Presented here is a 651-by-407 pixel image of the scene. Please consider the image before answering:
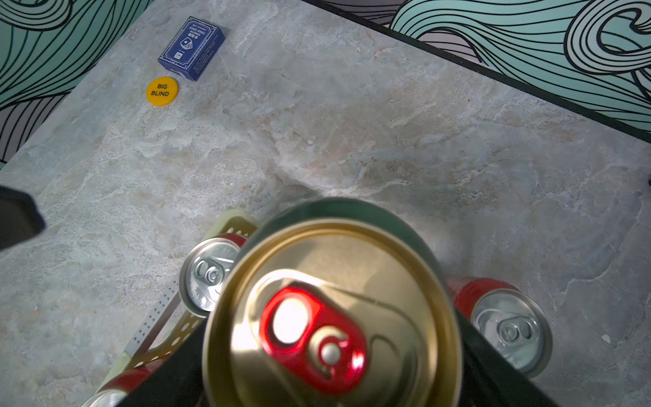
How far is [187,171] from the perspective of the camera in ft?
1.091

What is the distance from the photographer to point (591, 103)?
315mm

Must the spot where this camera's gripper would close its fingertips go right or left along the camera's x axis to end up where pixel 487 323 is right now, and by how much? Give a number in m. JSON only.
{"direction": "right", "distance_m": 0.104}

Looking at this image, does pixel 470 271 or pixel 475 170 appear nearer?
pixel 470 271

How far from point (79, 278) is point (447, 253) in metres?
0.464

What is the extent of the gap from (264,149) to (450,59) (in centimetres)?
32.1

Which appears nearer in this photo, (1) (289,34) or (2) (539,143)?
(2) (539,143)

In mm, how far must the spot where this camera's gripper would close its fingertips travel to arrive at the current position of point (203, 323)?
53

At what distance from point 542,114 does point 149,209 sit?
0.586 m

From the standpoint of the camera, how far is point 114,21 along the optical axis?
419mm

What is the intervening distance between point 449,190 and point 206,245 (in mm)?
294

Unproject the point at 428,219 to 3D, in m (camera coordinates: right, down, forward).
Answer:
(0.129, 0.022, 0.299)

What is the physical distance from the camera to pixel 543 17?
0.914 ft

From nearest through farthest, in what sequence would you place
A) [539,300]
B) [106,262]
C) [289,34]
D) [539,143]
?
[539,300] < [106,262] < [539,143] < [289,34]

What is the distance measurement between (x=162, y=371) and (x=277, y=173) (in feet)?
0.891

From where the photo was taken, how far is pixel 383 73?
37.7 cm

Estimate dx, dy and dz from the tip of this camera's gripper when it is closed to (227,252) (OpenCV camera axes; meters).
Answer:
(-0.083, -0.014, 0.080)

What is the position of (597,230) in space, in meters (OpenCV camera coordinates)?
(0.338, 0.035, 0.288)

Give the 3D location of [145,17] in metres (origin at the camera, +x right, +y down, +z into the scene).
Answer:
(-0.363, -0.336, 0.449)

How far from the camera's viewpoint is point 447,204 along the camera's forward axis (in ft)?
1.002

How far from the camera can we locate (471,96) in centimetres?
36.0

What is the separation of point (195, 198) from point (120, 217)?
10.4cm

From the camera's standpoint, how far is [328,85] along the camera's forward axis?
1.225 feet

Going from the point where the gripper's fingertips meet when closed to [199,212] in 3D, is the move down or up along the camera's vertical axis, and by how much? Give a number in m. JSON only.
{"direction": "up", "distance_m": 0.036}

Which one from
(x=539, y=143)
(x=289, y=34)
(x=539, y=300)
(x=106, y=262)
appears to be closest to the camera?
(x=539, y=300)

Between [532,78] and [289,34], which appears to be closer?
[532,78]

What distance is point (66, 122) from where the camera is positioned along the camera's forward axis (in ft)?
1.210
